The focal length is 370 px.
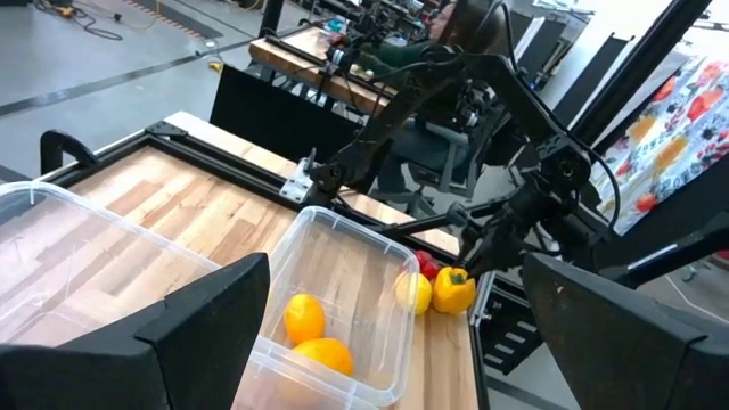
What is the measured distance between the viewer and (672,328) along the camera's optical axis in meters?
0.06

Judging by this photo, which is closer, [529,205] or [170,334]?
[170,334]

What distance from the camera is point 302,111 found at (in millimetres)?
1698

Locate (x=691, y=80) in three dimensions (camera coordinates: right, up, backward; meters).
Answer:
(2.451, 0.964, -2.750)

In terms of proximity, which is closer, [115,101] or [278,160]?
[278,160]

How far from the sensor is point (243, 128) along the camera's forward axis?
69.76 inches

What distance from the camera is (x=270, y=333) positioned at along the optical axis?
51.8cm

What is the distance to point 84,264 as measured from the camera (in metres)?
0.49

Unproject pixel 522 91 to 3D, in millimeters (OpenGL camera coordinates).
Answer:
(226, 169, -533)

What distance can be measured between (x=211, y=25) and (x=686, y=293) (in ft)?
18.71

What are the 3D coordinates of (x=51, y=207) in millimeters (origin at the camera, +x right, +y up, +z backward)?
(-346, 0, -401)

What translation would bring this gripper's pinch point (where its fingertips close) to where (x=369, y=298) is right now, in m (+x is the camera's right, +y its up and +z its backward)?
(-0.005, -0.137, -0.526)

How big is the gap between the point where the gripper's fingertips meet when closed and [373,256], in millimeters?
480

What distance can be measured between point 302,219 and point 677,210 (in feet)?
8.90

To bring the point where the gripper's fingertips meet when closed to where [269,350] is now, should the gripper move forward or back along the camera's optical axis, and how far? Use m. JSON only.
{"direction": "forward", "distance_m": 0.231}

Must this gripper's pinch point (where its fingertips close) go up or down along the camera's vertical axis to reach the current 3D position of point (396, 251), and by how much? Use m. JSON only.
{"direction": "down", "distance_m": 0.047}

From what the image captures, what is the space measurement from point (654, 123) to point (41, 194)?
3.71 m

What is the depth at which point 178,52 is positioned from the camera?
11.048ft

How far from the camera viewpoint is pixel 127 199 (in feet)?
2.00

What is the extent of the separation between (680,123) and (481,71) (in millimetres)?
2938

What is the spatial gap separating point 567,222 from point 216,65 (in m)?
3.67

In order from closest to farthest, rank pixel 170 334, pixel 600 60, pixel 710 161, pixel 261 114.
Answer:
pixel 170 334, pixel 261 114, pixel 710 161, pixel 600 60

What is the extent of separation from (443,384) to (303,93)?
4.694 feet

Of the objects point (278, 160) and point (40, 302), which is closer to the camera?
point (40, 302)

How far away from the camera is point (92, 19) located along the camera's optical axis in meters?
3.16

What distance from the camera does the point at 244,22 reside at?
500.0 centimetres

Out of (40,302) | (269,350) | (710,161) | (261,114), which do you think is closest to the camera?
(269,350)
